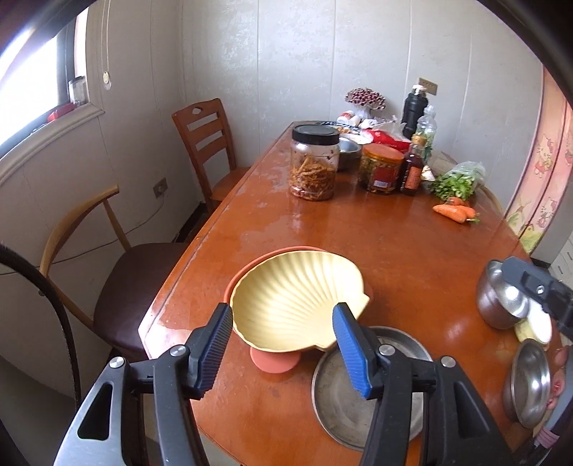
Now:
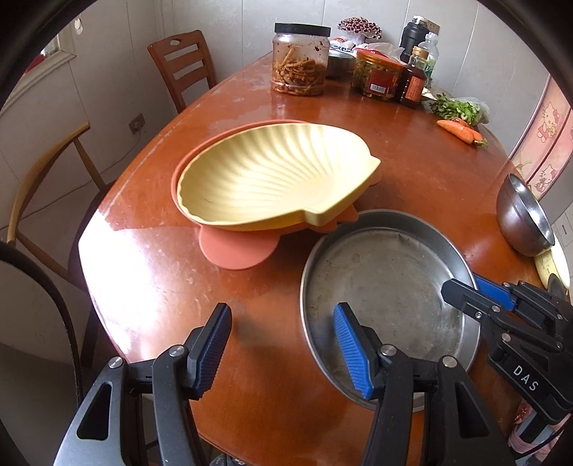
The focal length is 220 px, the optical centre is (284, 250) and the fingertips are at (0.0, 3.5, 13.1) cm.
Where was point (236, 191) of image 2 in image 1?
[269, 314]
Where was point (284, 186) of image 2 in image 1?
[303, 312]
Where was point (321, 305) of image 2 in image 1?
[325, 390]
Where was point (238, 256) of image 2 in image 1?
[274, 365]
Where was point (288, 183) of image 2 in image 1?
[306, 310]
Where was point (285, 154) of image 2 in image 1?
[304, 280]
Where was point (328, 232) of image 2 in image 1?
[332, 348]
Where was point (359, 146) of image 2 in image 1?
[357, 279]
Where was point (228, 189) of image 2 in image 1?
[263, 310]
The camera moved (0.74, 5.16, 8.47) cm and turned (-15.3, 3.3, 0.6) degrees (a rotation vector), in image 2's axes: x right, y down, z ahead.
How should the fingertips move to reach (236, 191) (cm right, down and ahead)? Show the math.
Same point in image 1: (269, 314)
Lens distortion: small
Without the rotation = (269, 314) rotated by (15.3, -3.3, -0.6) degrees = (257, 254)
Shift in y = 254 − 191 = 63 px
Pixels from centre = 254 − 250 = 4 px
Depth = (focal length × move down − pixels from centre × move ahead) / shift = (220 × 5.16 − 4 × 8.47) / 63 = (1135.2 − 33.88) / 63 = 1101.32 / 63 = 17.5 cm
Right of the camera ≈ -4.0 cm
Down from the camera ≈ -4.9 cm
Offset = (right, down, depth) − fingertips = (-4.0, -4.9, 17.5) − (0.0, 3.5, 13.1) = (-4.0, -8.4, 4.4) cm
Would closing now pinch that exact spot? no
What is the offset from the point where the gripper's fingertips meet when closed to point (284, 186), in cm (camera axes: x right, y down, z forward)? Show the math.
Same point in image 1: (303, 312)
Lens distortion: small
Without the rotation = (303, 312) rotated by (15.3, -3.3, -0.6) degrees = (290, 251)
Shift in y = 251 − 186 = 65 px
Pixels from centre = 251 − 250 = 1 px
Depth = (focal length × move down − pixels from centre × move ahead) / shift = (220 × 5.16 − 1 × 8.47) / 65 = (1135.2 − 8.47) / 65 = 1126.73 / 65 = 17.3 cm
Right of the camera = (x − centre x) × depth / focal length = (284 − 284) × 17.3 / 220 = 0.0 cm
Down from the camera = (y − centre y) × depth / focal length = (186 − 250) × 17.3 / 220 = -5.0 cm
Offset = (right, down, depth) − fingertips = (0.0, -5.0, 17.3) − (0.0, 3.5, 13.1) = (0.0, -8.5, 4.2) cm
Would closing now pinch that exact spot? no
